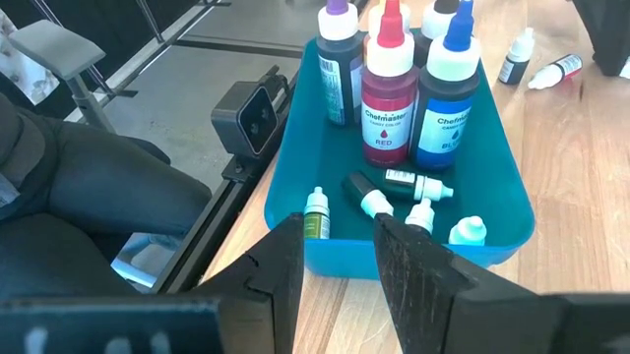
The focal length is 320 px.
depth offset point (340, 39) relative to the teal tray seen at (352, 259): 5.5 centimetres
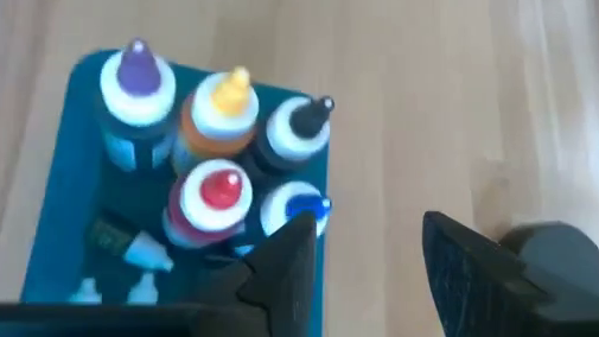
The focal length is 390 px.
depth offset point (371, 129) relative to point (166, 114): 14.0 centimetres
